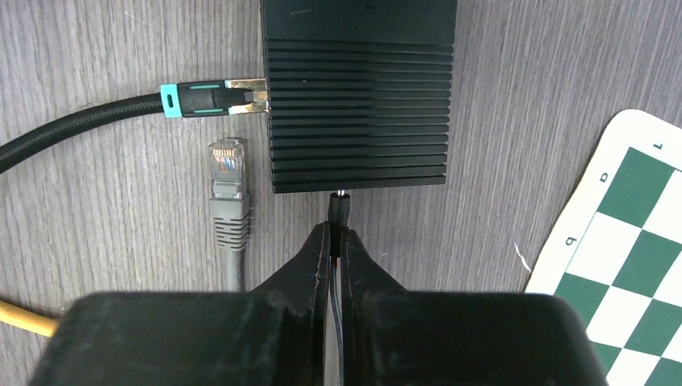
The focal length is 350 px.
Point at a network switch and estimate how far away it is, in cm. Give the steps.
Position in the image: (358, 96)
Opposite edges: (269, 96), (450, 96)
Apparent span = 450 - 269 = 181 px
Real span ≈ 6.3 cm
Depth = focal length × real span / apparent span = 350 × 6.3 / 181 = 12.2 cm
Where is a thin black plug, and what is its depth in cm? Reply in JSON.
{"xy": [338, 209], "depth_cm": 13.2}
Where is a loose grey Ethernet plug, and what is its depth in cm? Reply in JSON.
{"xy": [228, 181], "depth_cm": 13.6}
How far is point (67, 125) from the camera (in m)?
0.121
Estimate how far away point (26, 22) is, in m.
0.115
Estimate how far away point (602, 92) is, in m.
0.168
